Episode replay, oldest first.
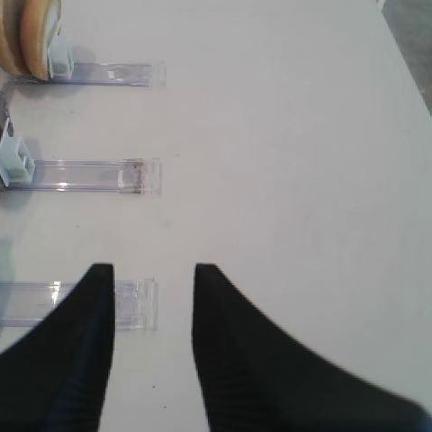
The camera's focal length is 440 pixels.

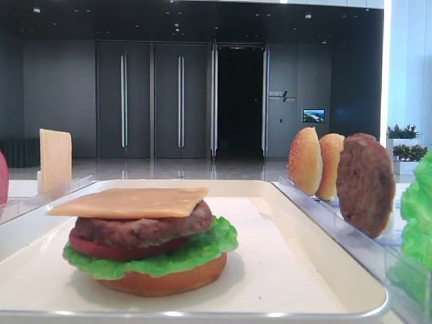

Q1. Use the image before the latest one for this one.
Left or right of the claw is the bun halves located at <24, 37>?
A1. Left

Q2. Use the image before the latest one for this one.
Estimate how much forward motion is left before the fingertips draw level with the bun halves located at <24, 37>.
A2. Around 346 mm

